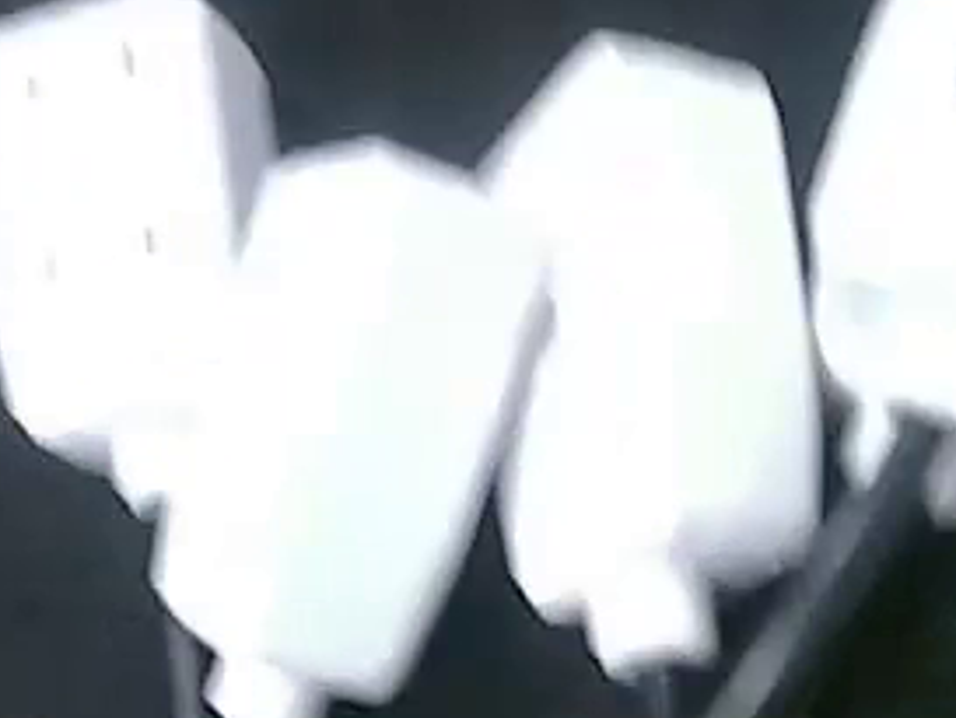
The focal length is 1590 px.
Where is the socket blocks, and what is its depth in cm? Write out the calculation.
Location: (660, 344)
Opposite edges: (642, 41), (669, 664)
Apparent size = √((669 - 642)² + (664 - 41)²) = 624 px
Real size ≈ 5.8 cm
Depth = focal length × real size / apparent size = 1590 × 5.8 / 624 = 14.8 cm
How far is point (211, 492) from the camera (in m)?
0.15
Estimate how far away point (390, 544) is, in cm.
14.9
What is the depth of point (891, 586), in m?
0.16
